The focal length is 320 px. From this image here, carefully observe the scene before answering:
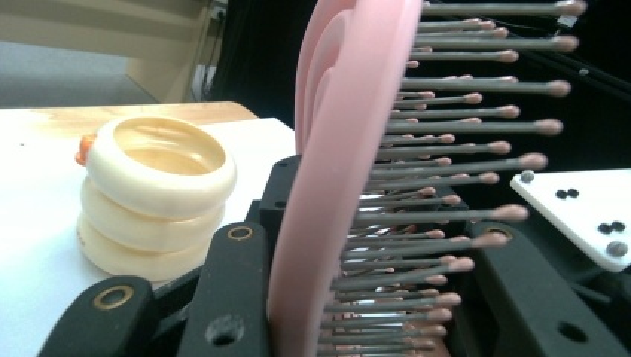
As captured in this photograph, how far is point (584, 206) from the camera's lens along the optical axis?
14.2 cm

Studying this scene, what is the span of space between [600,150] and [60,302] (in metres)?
1.17

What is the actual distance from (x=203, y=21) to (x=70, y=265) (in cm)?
170.0

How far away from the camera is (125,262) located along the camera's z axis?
0.23 m

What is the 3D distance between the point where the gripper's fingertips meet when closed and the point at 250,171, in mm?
336

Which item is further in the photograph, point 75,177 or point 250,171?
point 250,171

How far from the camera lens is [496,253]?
2.66 inches

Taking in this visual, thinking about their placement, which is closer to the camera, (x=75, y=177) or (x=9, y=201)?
(x=9, y=201)

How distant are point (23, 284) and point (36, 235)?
0.04m

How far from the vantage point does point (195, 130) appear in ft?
0.87

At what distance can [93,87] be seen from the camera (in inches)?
68.15

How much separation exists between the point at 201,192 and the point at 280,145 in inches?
12.92

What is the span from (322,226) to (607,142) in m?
1.13

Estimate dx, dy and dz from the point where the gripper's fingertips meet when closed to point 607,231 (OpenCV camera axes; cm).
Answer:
(10.8, 1.4, 1.5)

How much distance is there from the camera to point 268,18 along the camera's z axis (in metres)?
1.30

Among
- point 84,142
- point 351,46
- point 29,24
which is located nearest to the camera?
point 351,46

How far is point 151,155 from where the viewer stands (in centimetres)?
25.2

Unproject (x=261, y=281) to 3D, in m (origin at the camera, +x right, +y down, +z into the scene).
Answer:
(-0.010, 0.020, 0.061)

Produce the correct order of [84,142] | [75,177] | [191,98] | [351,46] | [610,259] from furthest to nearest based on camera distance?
[191,98]
[75,177]
[84,142]
[610,259]
[351,46]

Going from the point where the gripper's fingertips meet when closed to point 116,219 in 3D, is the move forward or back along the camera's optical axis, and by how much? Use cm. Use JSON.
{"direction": "forward", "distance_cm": 9.6}

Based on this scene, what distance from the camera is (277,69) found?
1351mm

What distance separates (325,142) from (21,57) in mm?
2332

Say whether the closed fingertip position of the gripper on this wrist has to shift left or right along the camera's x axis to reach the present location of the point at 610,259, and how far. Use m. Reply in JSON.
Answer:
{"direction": "right", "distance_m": 0.101}

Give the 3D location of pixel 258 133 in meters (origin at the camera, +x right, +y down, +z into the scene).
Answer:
(-0.095, -0.075, 0.539)

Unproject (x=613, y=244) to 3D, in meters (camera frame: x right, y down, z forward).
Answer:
(0.114, 0.025, 0.122)

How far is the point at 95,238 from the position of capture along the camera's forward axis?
0.22 meters

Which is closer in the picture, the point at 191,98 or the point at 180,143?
the point at 180,143
